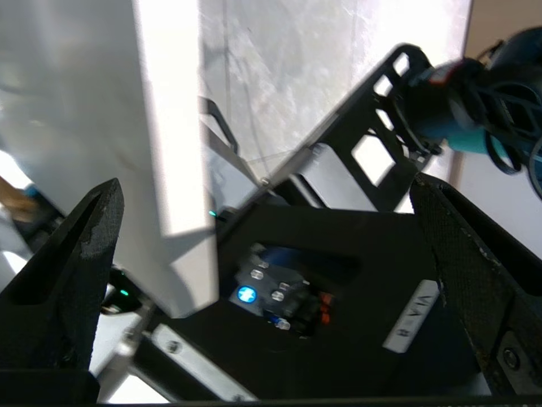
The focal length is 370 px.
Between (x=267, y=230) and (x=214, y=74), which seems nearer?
(x=267, y=230)

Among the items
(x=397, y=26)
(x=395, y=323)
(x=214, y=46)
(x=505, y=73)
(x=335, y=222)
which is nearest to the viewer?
(x=395, y=323)

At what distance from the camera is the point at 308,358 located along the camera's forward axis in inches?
7.37

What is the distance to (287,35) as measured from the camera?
46.45 inches

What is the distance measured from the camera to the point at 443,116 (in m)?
0.432

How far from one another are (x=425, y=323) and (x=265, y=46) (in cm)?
110.1

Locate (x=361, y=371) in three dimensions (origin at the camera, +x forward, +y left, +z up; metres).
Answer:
(0.166, -0.039, -0.074)

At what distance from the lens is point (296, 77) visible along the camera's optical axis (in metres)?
1.255

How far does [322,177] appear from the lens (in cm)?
41.3

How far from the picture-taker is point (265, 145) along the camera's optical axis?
4.064 feet

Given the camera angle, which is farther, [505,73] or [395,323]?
[505,73]

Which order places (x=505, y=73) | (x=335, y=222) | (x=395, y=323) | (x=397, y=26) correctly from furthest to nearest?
(x=397, y=26)
(x=505, y=73)
(x=335, y=222)
(x=395, y=323)

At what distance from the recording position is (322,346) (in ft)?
0.616

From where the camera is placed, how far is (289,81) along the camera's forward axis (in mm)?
1243

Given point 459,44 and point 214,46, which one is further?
point 459,44

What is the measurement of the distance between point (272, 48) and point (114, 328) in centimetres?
90.8

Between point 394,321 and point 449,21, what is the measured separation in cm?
207.7

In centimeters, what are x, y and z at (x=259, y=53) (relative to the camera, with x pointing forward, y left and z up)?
(112.4, 3.9, 45.2)

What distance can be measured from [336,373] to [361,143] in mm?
322

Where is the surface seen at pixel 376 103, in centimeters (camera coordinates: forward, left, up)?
(45.9, -12.4, 12.1)

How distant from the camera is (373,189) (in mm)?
464

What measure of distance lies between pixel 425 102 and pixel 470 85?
5.1 cm

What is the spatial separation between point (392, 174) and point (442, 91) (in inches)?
4.39
